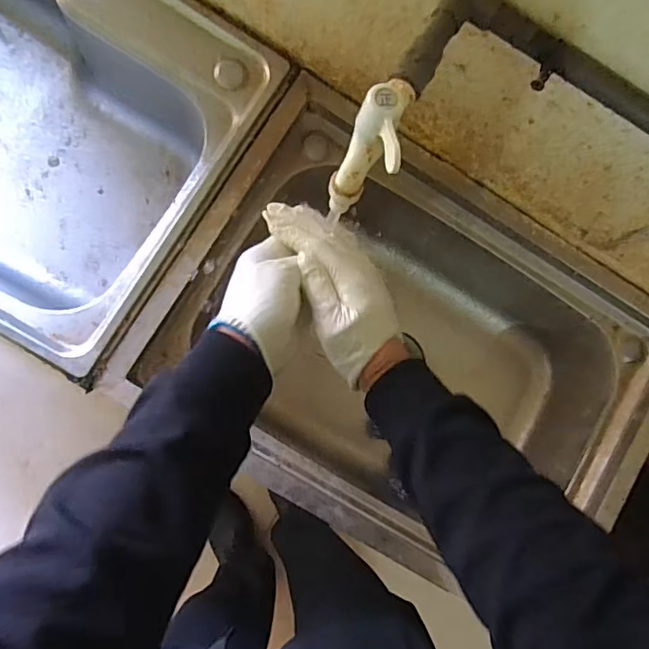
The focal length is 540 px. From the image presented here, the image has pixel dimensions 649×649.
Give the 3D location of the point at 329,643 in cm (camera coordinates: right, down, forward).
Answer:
(0.5, 35.9, 59.0)

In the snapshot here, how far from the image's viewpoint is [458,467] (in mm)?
389

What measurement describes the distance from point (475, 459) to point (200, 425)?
198mm

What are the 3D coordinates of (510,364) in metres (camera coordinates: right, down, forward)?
(0.292, 0.064, 0.834)

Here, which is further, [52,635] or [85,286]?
[85,286]

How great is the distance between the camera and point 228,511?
1.244 metres

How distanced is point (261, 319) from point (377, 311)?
0.100 metres

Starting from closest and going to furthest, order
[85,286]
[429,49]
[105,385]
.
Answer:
[429,49]
[105,385]
[85,286]

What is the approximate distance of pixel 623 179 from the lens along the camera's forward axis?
0.531 m

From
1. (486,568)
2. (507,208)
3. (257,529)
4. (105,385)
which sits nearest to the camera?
(486,568)

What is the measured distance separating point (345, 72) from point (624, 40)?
31.6 centimetres

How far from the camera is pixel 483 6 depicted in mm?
416

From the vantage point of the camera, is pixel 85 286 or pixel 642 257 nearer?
pixel 642 257

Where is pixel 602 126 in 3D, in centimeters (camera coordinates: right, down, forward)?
(25.0, -17.7, 48.4)

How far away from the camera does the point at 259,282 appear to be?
0.431 metres

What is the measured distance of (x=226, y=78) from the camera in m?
0.661

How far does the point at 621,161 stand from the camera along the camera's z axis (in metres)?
0.509

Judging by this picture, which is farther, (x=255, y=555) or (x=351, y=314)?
(x=255, y=555)

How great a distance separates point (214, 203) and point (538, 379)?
0.541 meters

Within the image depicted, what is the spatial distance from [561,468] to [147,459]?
654mm

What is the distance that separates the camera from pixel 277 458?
2.105 ft

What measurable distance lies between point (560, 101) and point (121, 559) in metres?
0.507

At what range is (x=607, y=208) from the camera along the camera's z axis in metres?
0.588
